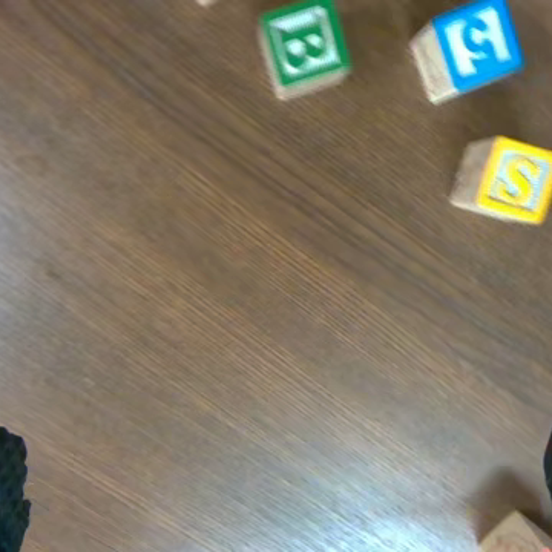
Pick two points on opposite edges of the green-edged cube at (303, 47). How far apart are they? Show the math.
Physical size: about 3.2 cm
Endpoints: (266, 59), (342, 36)
Apparent size = sqrt((342 - 266)^2 + (59 - 36)^2) = 79 px
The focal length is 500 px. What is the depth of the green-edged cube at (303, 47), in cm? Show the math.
Distance = focal length * physical size / apparent size = 500 * 3.2 / 79 = 20.3 cm
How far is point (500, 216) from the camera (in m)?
0.245
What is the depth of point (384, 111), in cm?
23.7
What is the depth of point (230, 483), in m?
0.267
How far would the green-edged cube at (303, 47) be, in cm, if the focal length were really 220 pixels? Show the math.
Distance = focal length * physical size / apparent size = 220 * 3.2 / 79 = 8.9 cm
